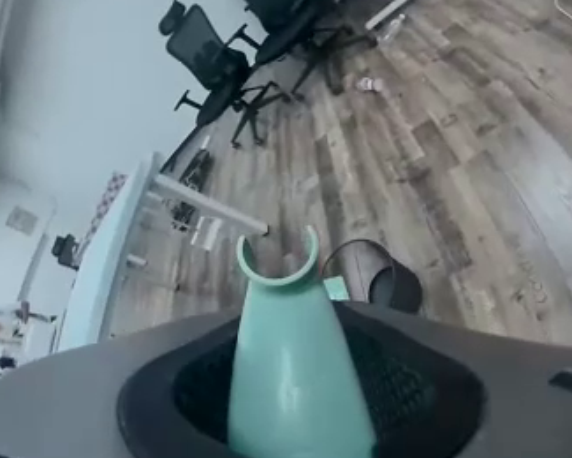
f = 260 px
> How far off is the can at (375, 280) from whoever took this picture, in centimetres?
Around 93.2 cm.
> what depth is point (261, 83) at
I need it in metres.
Looks like 2.398 m.
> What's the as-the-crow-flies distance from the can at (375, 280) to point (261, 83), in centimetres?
Somewhere around 228.5 cm.
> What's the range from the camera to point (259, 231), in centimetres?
Looks like 145.7 cm.
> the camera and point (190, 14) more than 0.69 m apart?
yes
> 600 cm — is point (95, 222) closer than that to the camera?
yes
